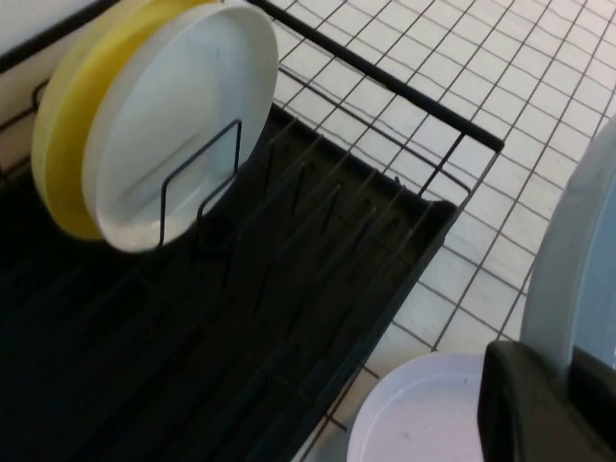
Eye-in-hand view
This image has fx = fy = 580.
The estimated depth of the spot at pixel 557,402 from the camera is 8.9 centimetres.
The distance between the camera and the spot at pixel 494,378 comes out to 11.0 centimetres.
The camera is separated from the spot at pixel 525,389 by 9.3 centimetres.
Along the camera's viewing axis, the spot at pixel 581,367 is 10.0 centimetres out.
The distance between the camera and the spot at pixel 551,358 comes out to 10.3 centimetres.
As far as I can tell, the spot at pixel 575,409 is 8.7 centimetres from the camera.
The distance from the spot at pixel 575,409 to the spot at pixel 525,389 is 0.8 centimetres.
